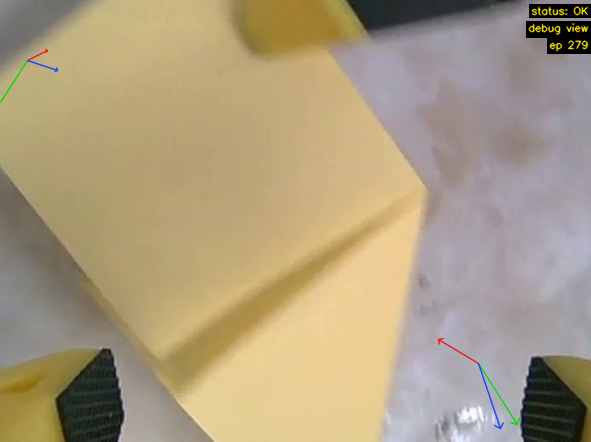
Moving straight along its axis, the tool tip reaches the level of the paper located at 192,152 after 0.105 metres.
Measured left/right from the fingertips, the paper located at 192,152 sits 0.037 metres to the left.
